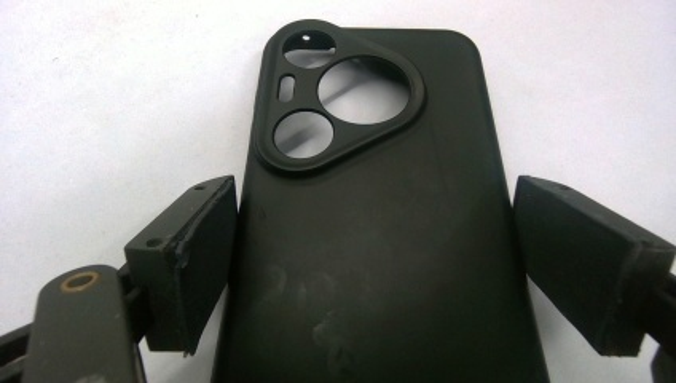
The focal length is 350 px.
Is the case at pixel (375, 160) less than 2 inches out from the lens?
Nope.

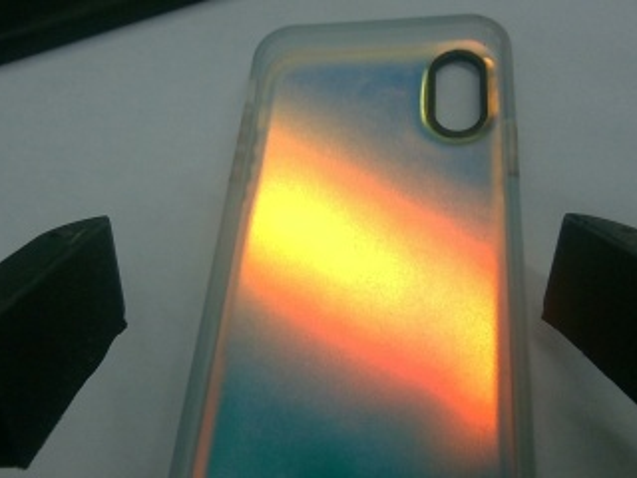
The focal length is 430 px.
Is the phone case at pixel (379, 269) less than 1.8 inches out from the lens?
Nope.

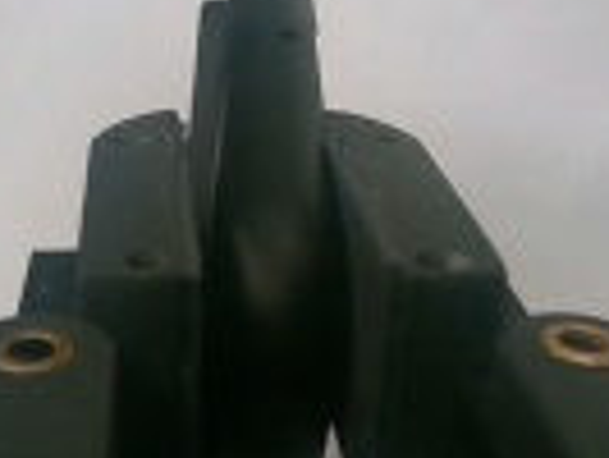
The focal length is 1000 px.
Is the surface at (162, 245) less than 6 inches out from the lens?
Yep.

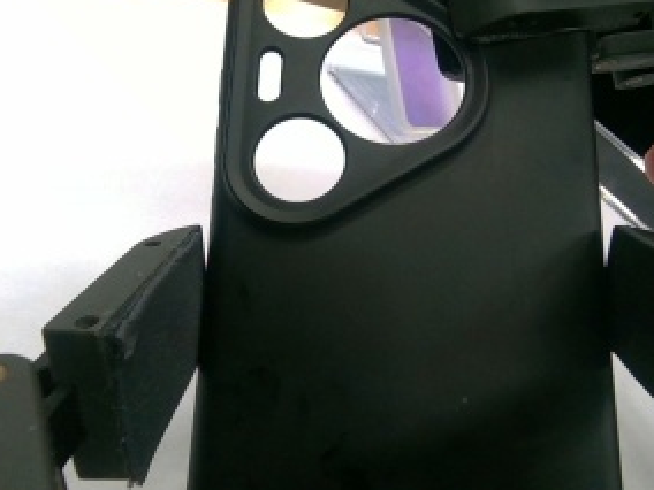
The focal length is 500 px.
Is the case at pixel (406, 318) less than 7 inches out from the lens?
Yep.

